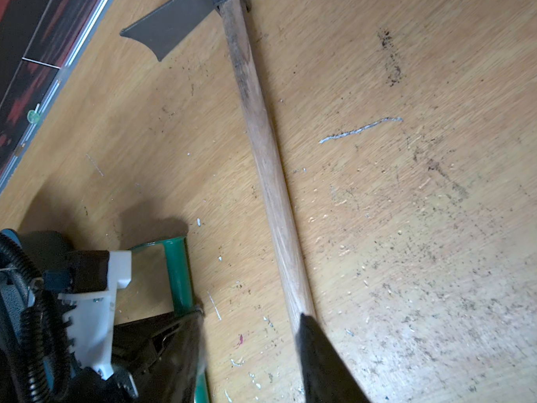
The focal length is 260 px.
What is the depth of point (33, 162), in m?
0.47
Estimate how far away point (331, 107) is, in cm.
23.0
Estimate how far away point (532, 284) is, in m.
0.17
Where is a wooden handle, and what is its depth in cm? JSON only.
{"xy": [298, 300], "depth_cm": 22.7}
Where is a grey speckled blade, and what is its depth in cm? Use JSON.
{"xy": [162, 28], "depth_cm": 28.1}
